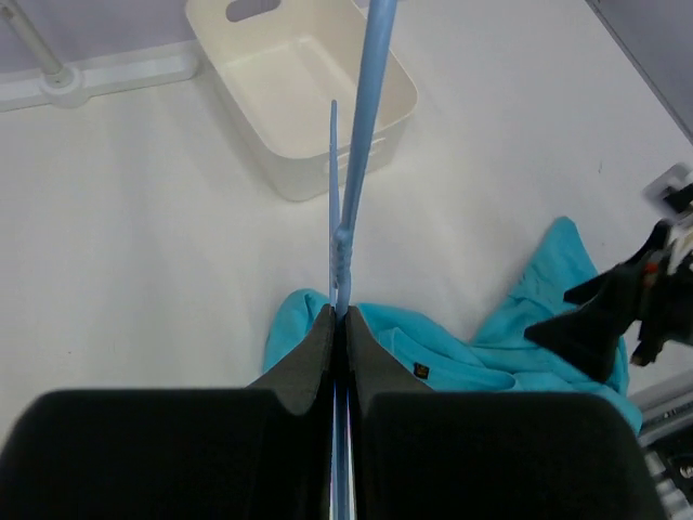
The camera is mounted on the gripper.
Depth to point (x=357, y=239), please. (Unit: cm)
55.2 centimeters, roughly.
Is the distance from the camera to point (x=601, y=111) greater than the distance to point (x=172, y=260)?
yes
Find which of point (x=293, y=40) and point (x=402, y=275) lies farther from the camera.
Farther: point (x=293, y=40)
